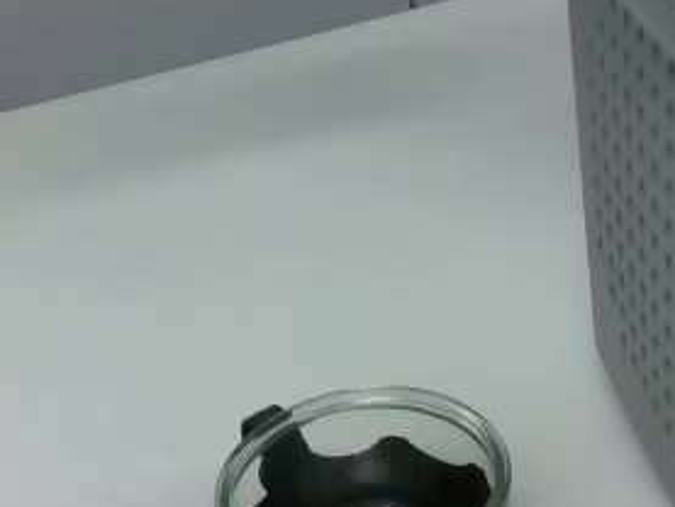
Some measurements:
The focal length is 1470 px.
### How far away does the spot at (559, 152) sit from the point where this was shot (metres)? Tell me briefly.
Depth: 0.586 m.

### what depth is the spot at (454, 379) at
I need it in metres. Answer in a sentence.
It's roughly 0.477 m from the lens.

### Let me know the depth of the spot at (40, 86). I need it in metres. Tell me briefly.
Depth: 0.811 m.

### Compare the spot at (281, 274) with the spot at (103, 8): which one is closer to the camera? Tell me briefly.
The spot at (281, 274).

